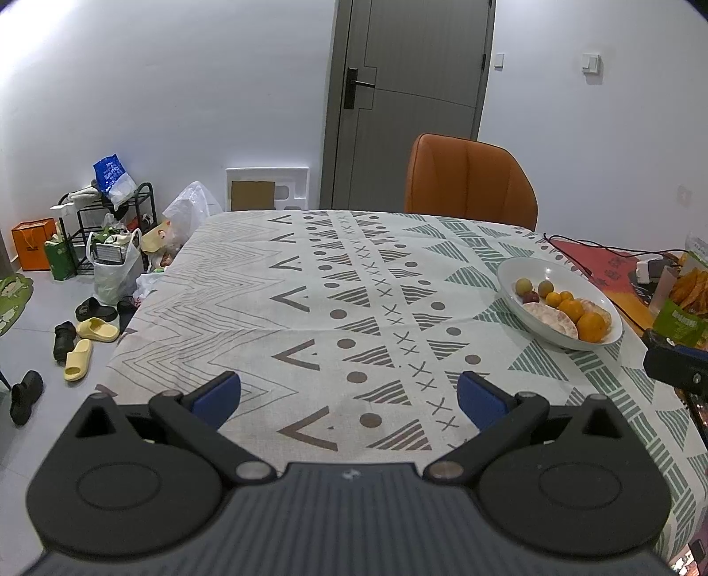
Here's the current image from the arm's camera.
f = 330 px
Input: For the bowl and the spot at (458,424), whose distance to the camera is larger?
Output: the bowl
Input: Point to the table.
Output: (275,284)
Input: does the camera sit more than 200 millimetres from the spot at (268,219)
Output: yes
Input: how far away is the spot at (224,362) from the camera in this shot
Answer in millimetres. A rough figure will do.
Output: 289 millimetres
